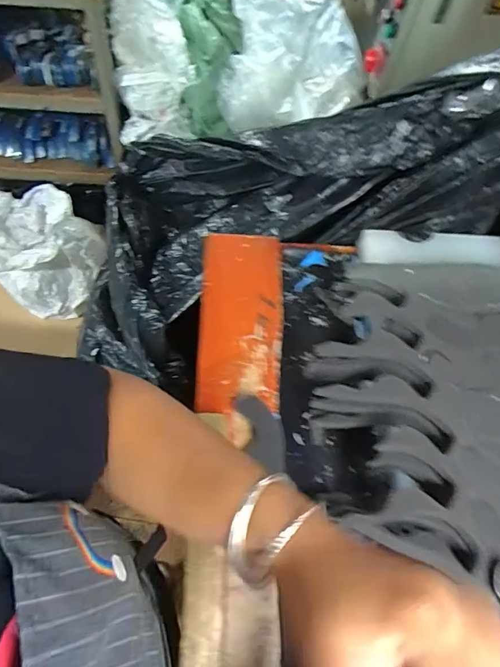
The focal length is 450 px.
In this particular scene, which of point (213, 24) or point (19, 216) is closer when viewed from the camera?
point (213, 24)

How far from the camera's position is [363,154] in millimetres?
661

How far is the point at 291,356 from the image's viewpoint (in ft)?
2.003

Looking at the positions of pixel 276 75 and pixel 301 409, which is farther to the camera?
pixel 276 75

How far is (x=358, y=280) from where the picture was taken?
0.601 meters

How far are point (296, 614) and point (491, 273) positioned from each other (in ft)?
1.673

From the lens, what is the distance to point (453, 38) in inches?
40.17

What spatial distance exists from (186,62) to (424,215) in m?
0.931

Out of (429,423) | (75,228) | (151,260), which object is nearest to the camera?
(429,423)

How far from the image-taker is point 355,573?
226 millimetres

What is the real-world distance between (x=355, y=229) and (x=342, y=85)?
0.749 meters

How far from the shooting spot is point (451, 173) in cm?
63.0

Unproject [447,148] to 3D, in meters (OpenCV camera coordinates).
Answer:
(0.279, -0.264, 0.643)

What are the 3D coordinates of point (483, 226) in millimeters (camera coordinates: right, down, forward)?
(357, -166, 700)

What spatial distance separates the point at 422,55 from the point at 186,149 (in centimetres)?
65.5

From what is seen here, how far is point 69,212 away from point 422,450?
1.104m

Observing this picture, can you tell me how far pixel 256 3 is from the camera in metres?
1.170

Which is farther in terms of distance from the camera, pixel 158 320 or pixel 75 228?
pixel 75 228

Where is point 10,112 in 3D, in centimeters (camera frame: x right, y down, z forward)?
(-73.1, -67.4, 131.4)

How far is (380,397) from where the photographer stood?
518 mm

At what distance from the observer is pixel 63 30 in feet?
4.096

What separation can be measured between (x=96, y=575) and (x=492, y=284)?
54.5 cm

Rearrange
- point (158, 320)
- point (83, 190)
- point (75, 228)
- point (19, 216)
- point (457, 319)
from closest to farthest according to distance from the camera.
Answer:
point (457, 319)
point (158, 320)
point (75, 228)
point (19, 216)
point (83, 190)
